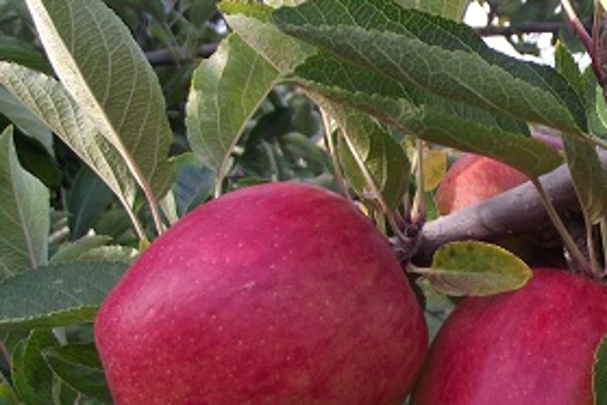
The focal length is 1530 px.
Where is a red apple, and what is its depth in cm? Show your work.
Position in the image: (259, 336)
Edges: (116, 401), (403, 275)
Size in the image = sqrt((403 - 116)^2 + (401 - 275)^2) = 313 px
Physical size: about 8.2 cm
Depth = focal length * physical size / size in the image = 1530 * 8.2 / 313 = 40.1 cm
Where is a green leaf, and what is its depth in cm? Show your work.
Position in the image: (401, 103)
Edges: (227, 20), (558, 164)
Size in the image = sqrt((558 - 227)^2 + (164 - 20)^2) = 361 px
Physical size: about 8.8 cm
Depth = focal length * physical size / size in the image = 1530 * 8.8 / 361 = 37.3 cm
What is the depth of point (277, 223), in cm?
40.7
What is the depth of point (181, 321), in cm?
39.7
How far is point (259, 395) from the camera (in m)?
0.394
